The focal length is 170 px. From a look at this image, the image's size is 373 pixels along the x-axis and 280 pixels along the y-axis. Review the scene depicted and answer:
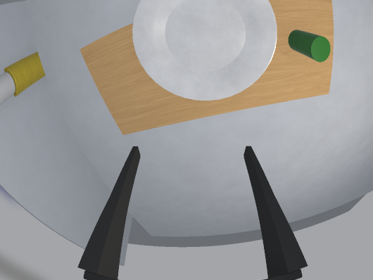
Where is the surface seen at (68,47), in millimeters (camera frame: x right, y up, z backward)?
(-236, 177, -245)

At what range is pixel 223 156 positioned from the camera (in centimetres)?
42.2

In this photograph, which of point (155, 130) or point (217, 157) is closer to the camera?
point (155, 130)

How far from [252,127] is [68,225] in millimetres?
671

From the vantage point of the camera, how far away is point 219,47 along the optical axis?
0.25 m

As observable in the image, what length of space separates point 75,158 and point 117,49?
1.610 feet

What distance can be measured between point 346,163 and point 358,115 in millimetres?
250

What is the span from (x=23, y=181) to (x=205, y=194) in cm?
56.9

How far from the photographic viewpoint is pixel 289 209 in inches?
26.09

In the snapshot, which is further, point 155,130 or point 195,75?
point 155,130

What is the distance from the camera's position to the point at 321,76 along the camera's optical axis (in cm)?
26.4

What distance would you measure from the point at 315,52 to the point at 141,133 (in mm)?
375

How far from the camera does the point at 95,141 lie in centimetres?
40.1

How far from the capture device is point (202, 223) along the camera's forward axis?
71.6cm

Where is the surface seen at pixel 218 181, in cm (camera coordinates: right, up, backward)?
(9.5, -12.6, -49.4)

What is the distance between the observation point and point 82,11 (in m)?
0.20

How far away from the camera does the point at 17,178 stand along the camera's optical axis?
0.29 meters

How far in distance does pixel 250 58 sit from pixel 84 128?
40.1cm

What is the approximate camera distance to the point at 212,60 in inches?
10.46

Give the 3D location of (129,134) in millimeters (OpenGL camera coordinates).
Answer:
(-133, 12, -383)
